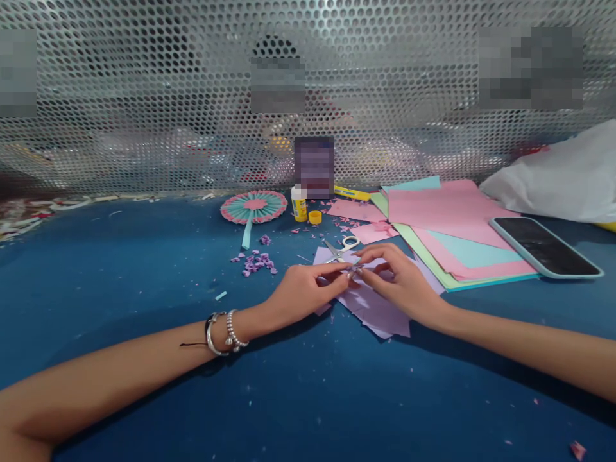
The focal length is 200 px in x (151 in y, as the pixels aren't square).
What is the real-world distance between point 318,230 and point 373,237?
0.336 feet

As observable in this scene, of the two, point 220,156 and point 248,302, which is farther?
point 220,156

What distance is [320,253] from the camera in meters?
0.339

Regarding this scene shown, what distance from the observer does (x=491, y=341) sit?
19.2 cm

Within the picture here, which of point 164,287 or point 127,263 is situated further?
point 127,263

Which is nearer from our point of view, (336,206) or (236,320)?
(236,320)

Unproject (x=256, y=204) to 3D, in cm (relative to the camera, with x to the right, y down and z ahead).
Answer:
(-11.1, -7.8, 44.0)

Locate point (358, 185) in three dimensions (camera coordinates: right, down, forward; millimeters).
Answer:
(126, -151, 498)

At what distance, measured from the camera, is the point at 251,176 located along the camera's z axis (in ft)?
1.795

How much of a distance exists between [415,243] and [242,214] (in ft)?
1.110

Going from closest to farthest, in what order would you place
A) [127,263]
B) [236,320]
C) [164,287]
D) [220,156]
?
[236,320]
[164,287]
[127,263]
[220,156]

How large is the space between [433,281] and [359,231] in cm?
15.5

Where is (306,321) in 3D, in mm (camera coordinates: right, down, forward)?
(-2, 150, 251)

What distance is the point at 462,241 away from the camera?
340 millimetres

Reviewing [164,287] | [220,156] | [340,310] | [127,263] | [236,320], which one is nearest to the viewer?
[236,320]

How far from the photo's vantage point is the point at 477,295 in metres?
0.262

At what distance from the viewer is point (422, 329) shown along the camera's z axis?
23.2cm

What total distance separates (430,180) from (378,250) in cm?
36.1

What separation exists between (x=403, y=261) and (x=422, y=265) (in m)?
0.109

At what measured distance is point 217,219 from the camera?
0.431 meters

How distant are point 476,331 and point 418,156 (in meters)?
0.622

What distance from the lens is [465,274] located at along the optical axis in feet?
0.944

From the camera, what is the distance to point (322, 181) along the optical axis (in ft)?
1.417
